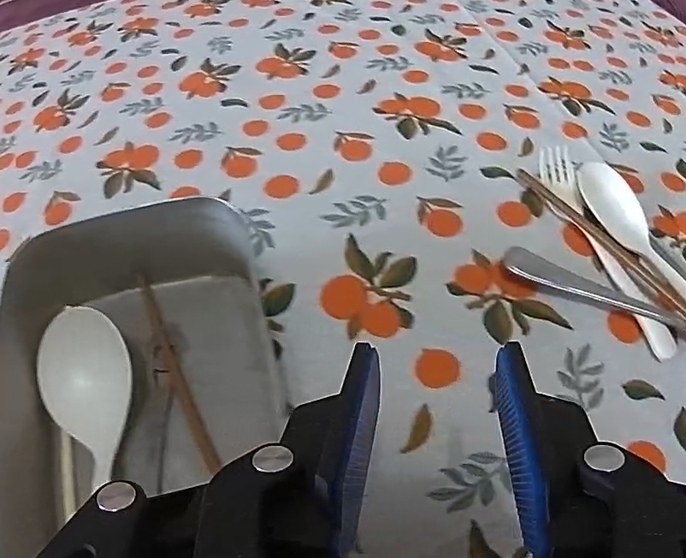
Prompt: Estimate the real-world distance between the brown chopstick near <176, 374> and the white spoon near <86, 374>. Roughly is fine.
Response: 44 mm

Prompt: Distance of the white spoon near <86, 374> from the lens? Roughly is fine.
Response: 214 mm

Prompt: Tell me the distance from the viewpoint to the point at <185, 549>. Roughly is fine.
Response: 75 mm

